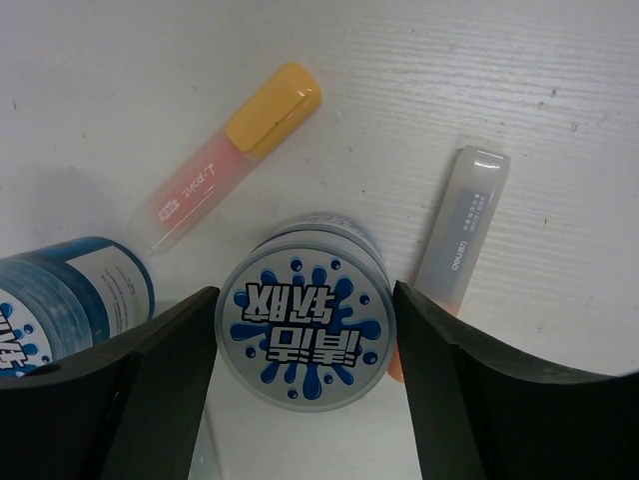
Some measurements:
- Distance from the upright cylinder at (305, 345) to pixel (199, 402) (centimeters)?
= 3.8
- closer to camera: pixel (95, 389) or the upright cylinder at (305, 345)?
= pixel (95, 389)
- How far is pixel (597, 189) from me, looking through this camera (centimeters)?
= 18.3
